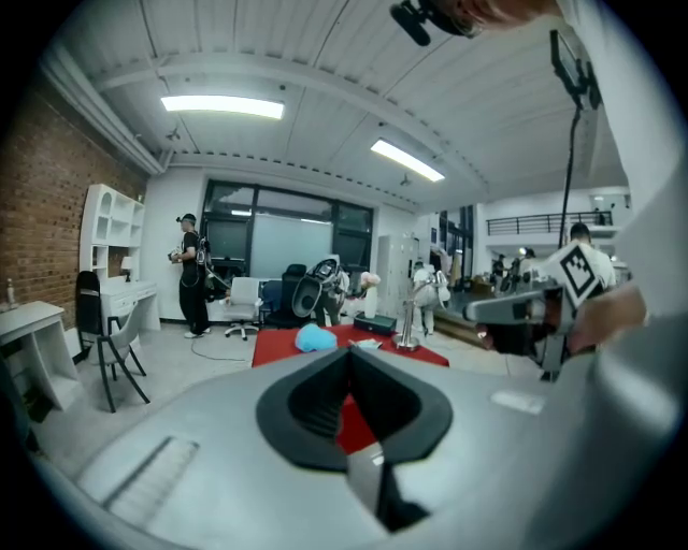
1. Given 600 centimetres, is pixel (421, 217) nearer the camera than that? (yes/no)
yes
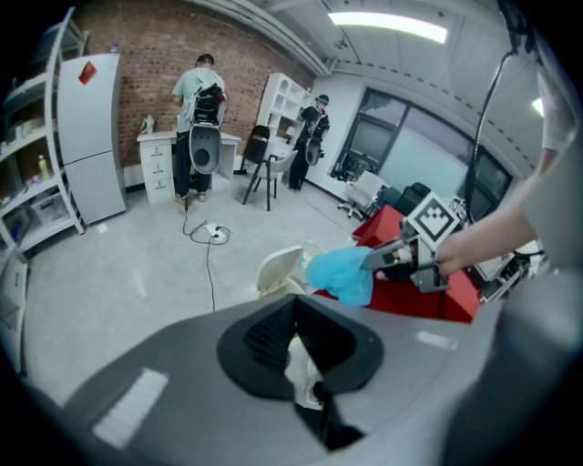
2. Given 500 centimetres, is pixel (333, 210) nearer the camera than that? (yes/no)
yes
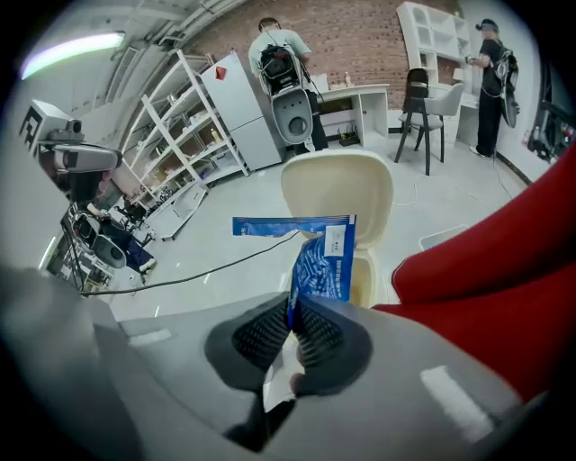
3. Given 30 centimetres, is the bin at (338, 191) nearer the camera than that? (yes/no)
yes
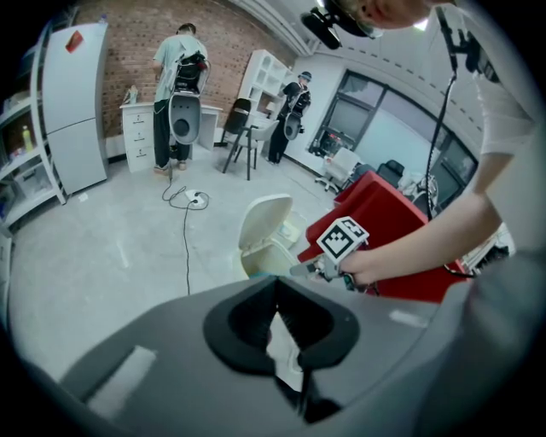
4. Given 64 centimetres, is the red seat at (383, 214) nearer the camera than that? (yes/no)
yes
